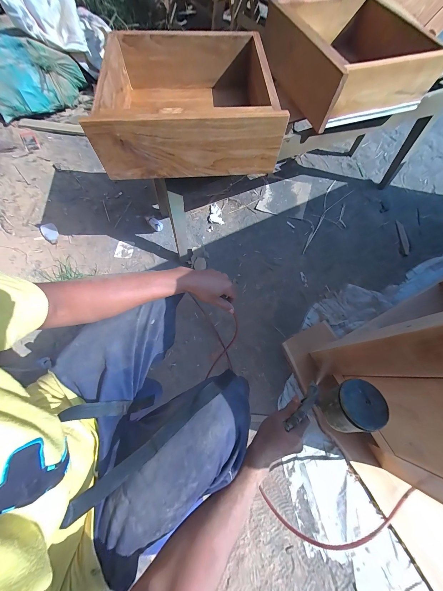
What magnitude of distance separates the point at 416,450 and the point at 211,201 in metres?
1.127

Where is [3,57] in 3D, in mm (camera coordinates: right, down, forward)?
(-1113, -1222, 1056)

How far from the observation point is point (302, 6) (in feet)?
1.875

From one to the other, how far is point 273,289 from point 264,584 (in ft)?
2.816

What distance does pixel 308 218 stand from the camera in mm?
1016

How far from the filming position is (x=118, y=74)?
1.733ft

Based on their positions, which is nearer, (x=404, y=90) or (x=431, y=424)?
(x=431, y=424)

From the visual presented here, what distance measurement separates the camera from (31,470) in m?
0.256

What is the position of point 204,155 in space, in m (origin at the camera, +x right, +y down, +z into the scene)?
(-0.040, -0.334, 0.496)

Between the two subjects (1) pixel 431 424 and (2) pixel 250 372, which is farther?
(2) pixel 250 372

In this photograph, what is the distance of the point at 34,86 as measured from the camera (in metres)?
1.099

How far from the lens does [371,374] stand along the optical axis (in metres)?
0.540

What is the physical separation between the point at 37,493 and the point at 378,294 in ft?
3.597

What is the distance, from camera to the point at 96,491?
13.32 inches

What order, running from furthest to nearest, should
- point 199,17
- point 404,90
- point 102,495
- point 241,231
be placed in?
point 199,17
point 241,231
point 404,90
point 102,495

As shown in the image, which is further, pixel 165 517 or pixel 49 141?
pixel 49 141

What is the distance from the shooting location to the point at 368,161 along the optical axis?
1.142m

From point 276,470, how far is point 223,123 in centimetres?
96.9

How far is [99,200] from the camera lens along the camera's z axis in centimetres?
102.5

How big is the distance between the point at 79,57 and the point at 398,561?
8.427 feet

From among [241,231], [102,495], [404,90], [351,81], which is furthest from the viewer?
[241,231]

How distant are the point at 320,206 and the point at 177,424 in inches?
42.65

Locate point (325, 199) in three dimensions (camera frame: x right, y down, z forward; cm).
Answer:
(51.5, -48.2, 105.2)
